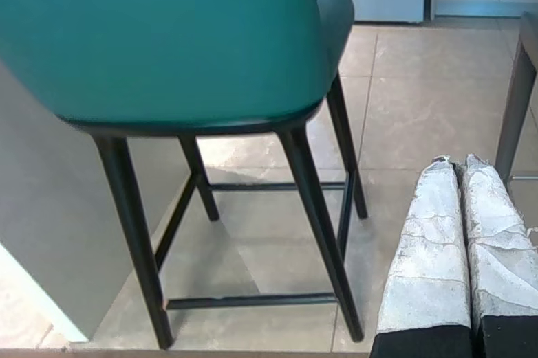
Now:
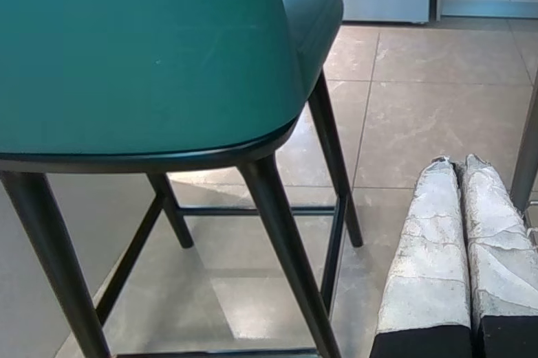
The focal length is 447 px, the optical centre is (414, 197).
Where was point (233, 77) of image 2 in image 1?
[285, 65]
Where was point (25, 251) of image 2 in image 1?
[87, 216]
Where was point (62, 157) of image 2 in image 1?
[157, 125]
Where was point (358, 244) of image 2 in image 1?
[363, 217]
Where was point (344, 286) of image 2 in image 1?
[352, 250]
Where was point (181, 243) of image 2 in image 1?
[209, 216]
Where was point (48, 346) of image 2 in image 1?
[105, 298]
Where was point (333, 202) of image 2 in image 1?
[342, 178]
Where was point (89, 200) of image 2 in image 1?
hidden
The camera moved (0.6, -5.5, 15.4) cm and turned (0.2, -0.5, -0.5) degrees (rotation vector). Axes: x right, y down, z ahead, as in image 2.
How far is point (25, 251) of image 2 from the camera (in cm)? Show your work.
Same point in image 1: (87, 216)
Lens distortion: small
Without the rotation = (87, 216) rotated by (-0.2, 0.5, 0.5) degrees = (93, 215)
Parallax in x = 93 − 25 = 68 px
Pixels from centre = 93 − 414 = -321 px
Depth = (focal length × move right − pixels from centre × move ahead) / parallax = (447 × 0.6 − (-321) × 15.4) / 68 = (268.2 − (-4943.4)) / 68 = 5211.6 / 68 = 76.6 cm
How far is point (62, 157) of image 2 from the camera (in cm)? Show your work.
Same point in image 1: (157, 125)
Lens distortion: small
Without the rotation = (157, 125) rotated by (-0.2, 0.5, 0.5) degrees = (163, 125)
Parallax in x = 163 − 62 = 101 px
Pixels from centre = 163 − 414 = -251 px
Depth = (focal length × move right − pixels from centre × move ahead) / parallax = (447 × 0.6 − (-251) × 15.4) / 101 = (268.2 − (-3865.4)) / 101 = 4133.6 / 101 = 40.9 cm
